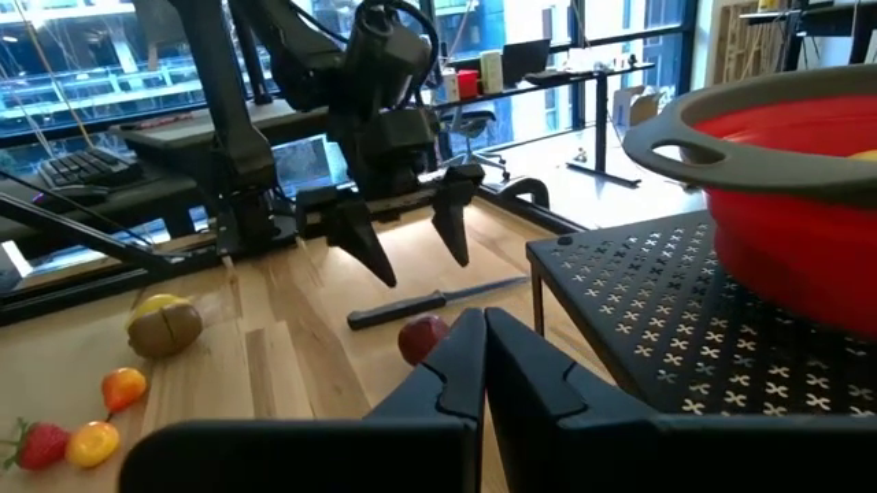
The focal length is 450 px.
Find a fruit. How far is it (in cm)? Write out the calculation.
Pixel: (92, 444)
Opposite edges: (77, 430), (106, 459)
Size in the image = sqrt((106 - 77)^2 + (459 - 430)^2) = 41 px
Real size ≈ 3.1 cm
Depth = focal length * real size / size in the image = 450 * 3.1 / 41 = 34.0 cm
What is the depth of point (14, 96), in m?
2.831
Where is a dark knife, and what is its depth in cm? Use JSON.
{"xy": [363, 319], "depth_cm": 46.4}
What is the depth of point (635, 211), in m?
2.829
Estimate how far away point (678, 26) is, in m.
4.817
